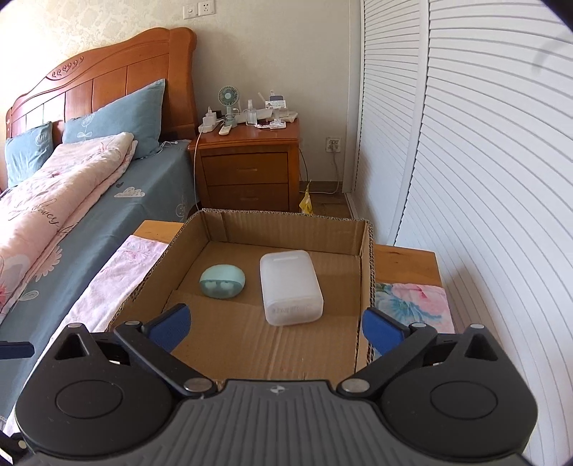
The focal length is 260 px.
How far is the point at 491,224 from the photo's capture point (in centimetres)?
32.6

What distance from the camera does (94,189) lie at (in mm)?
795

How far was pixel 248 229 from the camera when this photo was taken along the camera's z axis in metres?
0.40

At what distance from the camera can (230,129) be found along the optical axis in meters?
1.14

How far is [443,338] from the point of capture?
0.08m

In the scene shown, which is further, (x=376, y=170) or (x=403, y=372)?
(x=376, y=170)

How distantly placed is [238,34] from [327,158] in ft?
2.84

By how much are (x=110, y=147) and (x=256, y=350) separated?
1.04 m

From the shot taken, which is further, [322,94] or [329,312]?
[322,94]

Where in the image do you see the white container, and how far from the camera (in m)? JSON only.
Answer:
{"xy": [290, 286], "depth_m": 0.284}

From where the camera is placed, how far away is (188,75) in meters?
1.03

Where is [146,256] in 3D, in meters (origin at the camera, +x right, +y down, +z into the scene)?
(-0.229, 0.017, 0.426)

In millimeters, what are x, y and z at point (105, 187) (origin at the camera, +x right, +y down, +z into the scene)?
(-644, -221, 834)

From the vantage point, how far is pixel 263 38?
41.04 inches

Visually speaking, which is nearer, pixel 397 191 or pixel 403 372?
pixel 403 372

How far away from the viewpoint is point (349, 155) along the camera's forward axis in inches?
56.37

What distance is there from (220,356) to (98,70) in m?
1.62

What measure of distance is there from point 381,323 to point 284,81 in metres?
1.41

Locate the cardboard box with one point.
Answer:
(365, 272)
